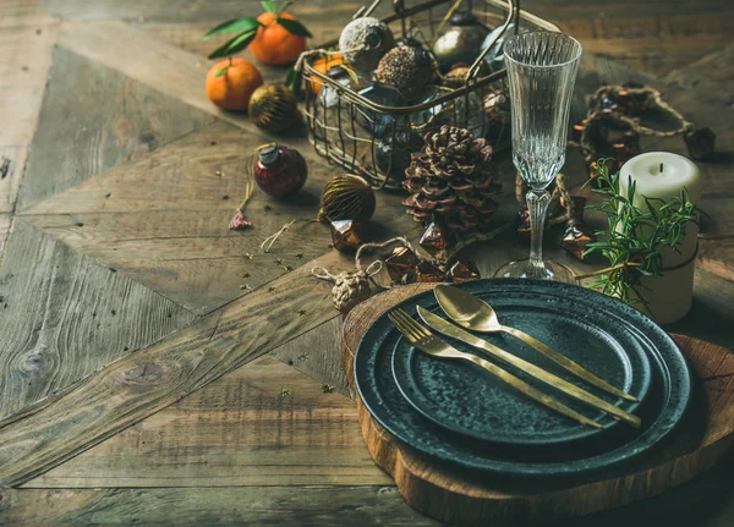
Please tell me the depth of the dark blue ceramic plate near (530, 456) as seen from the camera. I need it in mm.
1082 mm

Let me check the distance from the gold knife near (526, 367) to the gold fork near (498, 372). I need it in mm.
22 mm

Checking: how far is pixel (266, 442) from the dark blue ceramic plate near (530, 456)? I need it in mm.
224 mm

